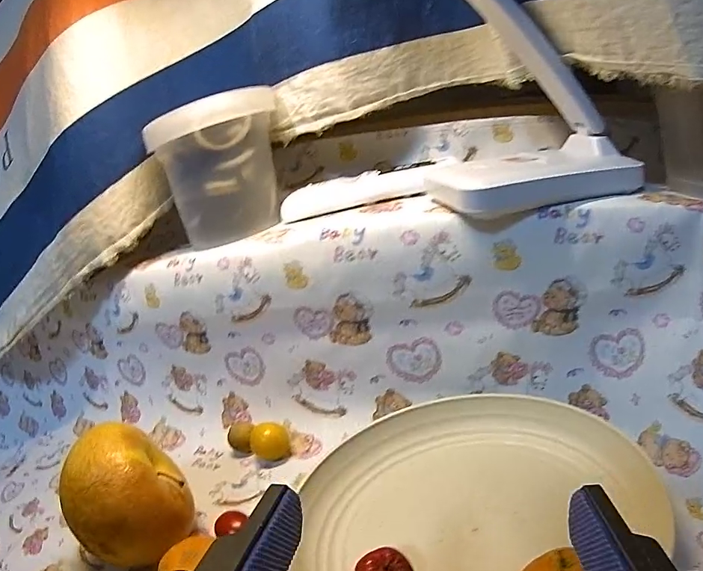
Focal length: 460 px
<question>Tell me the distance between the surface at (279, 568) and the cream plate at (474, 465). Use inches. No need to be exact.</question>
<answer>7 inches</answer>
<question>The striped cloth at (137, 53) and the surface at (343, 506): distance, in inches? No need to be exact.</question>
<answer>15 inches</answer>
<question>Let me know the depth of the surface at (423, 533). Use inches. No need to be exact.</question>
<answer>8 inches</answer>
